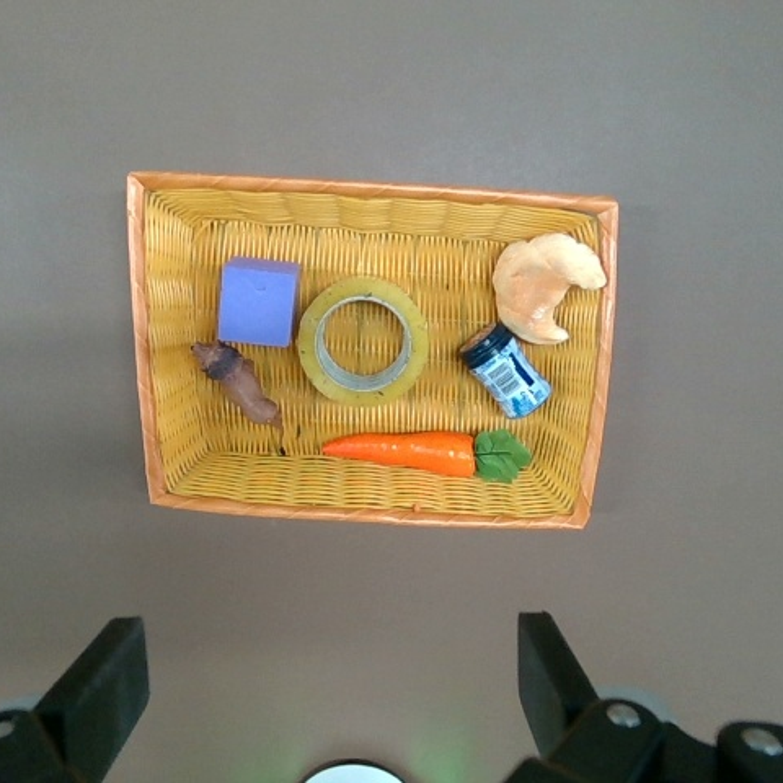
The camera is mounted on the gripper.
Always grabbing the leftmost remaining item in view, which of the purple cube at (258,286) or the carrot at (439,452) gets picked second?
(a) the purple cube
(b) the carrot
b
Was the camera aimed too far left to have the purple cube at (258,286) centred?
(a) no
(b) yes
a
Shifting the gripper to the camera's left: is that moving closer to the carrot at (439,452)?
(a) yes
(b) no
b
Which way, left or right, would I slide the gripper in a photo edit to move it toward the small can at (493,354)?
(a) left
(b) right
b
